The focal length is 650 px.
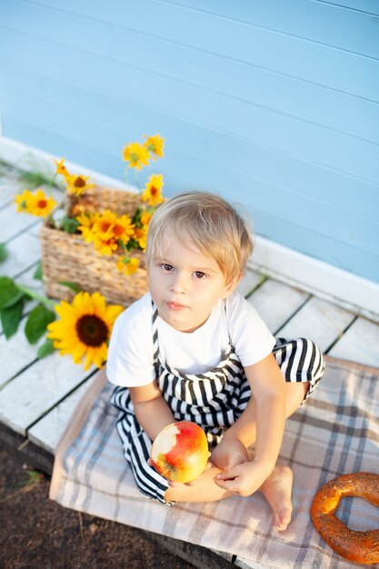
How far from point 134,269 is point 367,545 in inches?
42.2

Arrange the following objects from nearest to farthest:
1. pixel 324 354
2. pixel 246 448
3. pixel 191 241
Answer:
pixel 191 241, pixel 246 448, pixel 324 354

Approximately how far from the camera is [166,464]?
1.47m

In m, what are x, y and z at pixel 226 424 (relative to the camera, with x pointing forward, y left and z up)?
(1.82, -0.10, -0.39)

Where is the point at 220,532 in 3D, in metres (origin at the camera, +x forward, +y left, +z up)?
(1.72, -0.08, -0.65)

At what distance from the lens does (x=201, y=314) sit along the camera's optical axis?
1.59 m

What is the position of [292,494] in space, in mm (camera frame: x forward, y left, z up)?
(1809, -286, -585)

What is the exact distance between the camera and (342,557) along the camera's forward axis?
164 centimetres

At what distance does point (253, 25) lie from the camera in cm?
212

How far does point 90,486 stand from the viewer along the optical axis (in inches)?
73.2

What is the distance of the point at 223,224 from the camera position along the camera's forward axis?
154cm

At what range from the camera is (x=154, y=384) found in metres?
1.79

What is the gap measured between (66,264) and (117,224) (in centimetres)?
28

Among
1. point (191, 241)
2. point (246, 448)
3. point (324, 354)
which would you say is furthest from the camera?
point (324, 354)

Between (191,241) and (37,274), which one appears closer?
(191,241)

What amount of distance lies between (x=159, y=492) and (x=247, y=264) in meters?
1.21

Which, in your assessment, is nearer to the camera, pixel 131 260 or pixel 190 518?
pixel 190 518

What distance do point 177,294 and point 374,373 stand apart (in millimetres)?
963

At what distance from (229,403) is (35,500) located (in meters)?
0.68

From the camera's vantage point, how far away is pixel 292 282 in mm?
2602

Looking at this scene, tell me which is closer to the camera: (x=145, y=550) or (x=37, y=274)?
(x=145, y=550)

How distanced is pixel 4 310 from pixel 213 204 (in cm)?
112

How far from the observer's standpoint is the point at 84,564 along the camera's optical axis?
182cm
